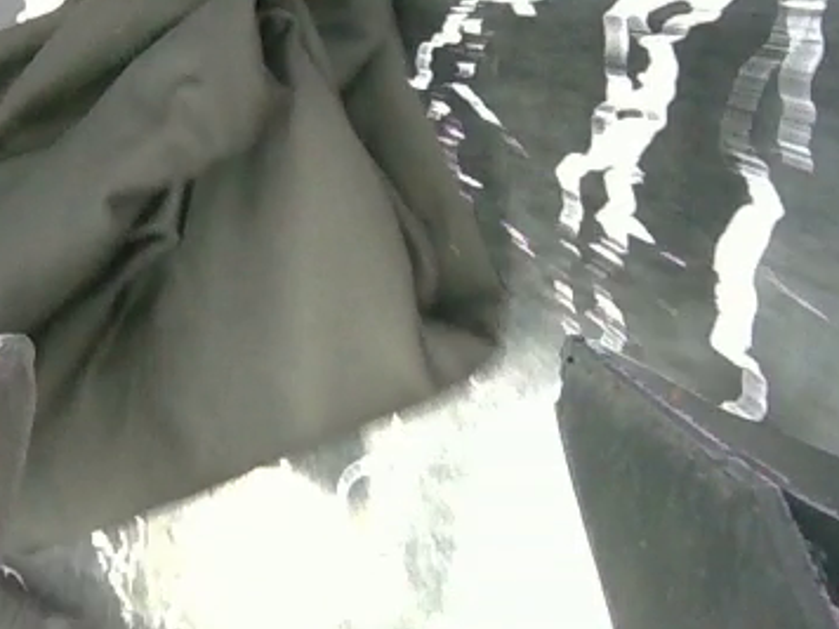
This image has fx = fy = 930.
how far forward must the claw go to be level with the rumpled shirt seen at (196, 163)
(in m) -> Around 0.095 m forward.
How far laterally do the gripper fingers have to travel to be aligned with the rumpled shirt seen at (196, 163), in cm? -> 2.5 cm to the left, roughly.
